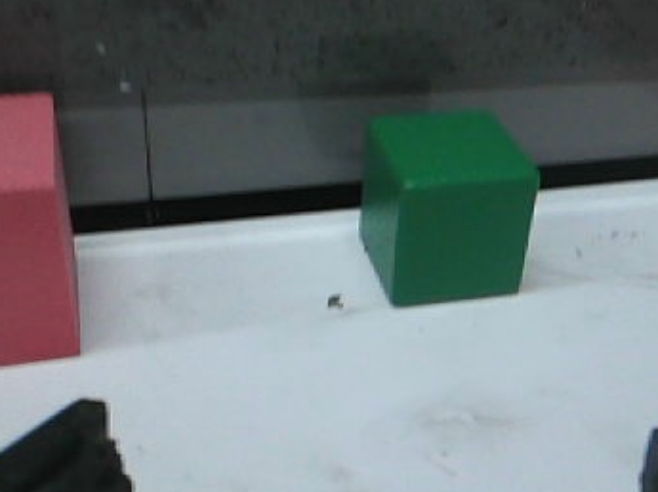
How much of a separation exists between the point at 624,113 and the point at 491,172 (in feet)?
0.36

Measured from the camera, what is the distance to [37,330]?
289 mm

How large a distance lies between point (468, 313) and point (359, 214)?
0.07 meters

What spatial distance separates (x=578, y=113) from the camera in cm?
37.9

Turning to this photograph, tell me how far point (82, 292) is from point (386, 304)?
103mm

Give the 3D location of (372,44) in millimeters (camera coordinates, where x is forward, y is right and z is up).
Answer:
(339, 16, 73)

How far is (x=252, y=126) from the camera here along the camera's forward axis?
35.1 centimetres

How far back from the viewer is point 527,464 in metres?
0.26

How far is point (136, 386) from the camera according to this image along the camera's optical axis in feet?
0.94

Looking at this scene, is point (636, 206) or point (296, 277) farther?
point (636, 206)

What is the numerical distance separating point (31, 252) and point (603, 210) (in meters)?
0.23

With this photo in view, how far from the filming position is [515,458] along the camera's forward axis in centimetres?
26.6

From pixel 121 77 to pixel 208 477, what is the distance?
0.471 feet

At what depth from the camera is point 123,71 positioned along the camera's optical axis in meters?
0.33

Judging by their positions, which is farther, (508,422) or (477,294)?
(477,294)

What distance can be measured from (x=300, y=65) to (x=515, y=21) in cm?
8.3

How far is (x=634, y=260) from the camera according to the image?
0.35 metres

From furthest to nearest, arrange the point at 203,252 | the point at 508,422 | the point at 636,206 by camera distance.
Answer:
the point at 636,206
the point at 203,252
the point at 508,422

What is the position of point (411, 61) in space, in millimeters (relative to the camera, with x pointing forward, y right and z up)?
(347, 30, 68)

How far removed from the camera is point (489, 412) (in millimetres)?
282

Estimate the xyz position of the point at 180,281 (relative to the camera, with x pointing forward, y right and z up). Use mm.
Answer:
(333, -52, -12)

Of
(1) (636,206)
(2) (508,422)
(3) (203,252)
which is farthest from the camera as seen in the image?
(1) (636,206)

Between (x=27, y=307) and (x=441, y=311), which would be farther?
(x=441, y=311)
